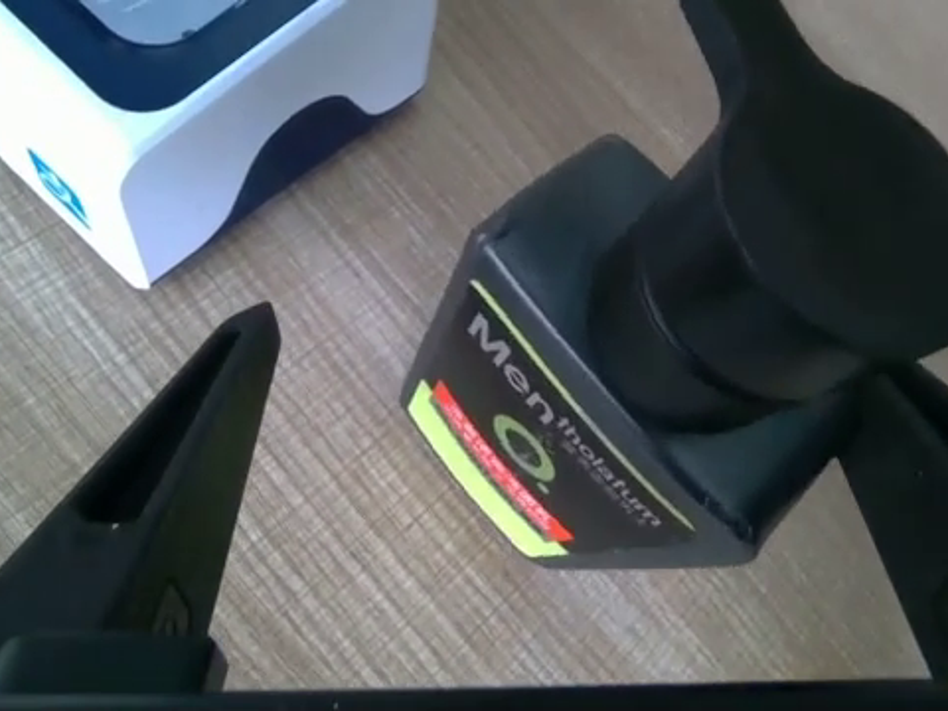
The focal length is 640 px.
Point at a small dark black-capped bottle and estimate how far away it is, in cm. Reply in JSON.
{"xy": [674, 309], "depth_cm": 7.4}
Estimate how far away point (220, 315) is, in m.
0.176
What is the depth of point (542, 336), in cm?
9.2
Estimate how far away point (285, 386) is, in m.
0.175
